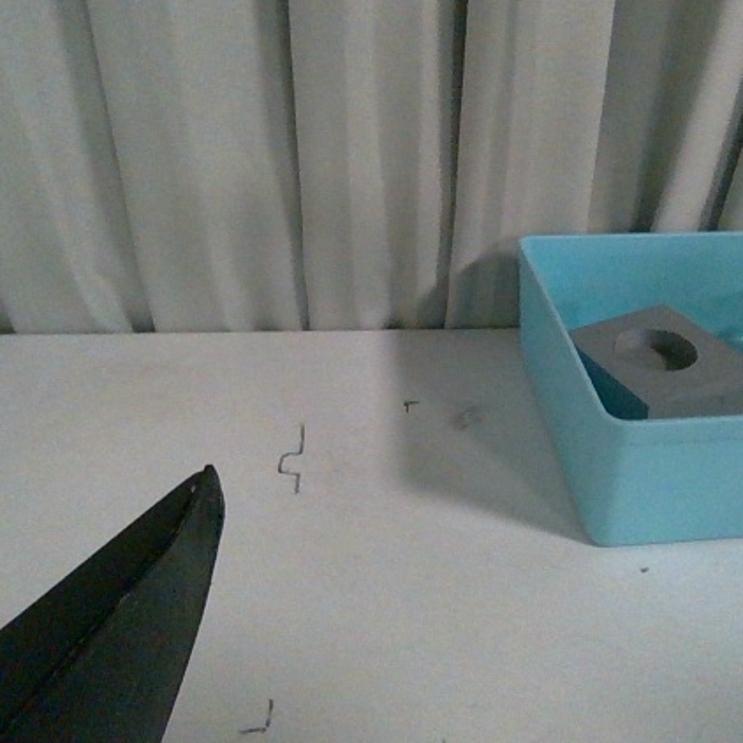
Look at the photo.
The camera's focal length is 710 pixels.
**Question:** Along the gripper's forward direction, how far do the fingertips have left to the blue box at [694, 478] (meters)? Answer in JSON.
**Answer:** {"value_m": 0.214}

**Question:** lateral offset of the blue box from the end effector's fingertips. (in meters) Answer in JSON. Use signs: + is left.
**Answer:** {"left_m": -0.137}

